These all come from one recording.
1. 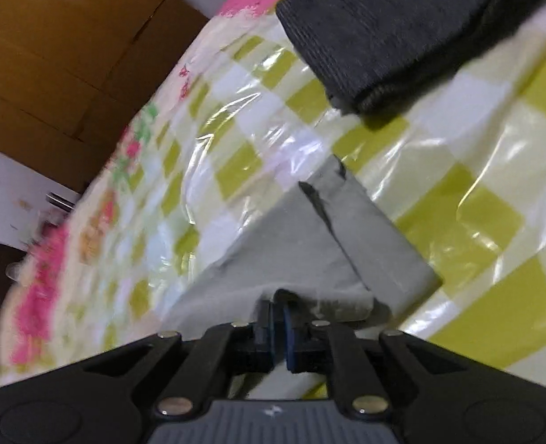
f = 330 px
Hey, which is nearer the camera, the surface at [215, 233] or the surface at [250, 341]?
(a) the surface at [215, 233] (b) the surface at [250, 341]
(b)
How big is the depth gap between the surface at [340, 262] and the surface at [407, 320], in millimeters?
21 millimetres
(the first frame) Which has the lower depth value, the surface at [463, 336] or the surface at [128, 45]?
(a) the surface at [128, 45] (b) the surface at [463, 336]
(b)
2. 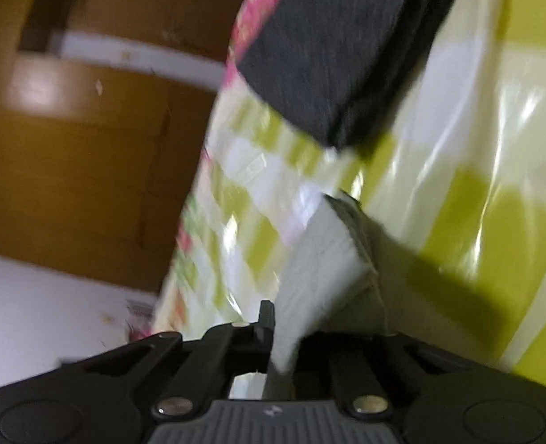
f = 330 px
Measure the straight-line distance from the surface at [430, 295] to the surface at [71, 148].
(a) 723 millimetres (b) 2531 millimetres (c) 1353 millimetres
(b)
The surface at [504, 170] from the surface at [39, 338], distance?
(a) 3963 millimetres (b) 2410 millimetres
(b)
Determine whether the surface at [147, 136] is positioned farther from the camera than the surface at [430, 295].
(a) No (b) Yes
(b)
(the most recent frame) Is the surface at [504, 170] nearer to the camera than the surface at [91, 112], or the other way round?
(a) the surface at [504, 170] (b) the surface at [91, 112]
(a)
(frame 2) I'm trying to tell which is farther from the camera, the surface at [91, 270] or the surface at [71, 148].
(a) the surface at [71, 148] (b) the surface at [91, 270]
(b)
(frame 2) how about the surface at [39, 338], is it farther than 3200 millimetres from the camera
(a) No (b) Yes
(a)
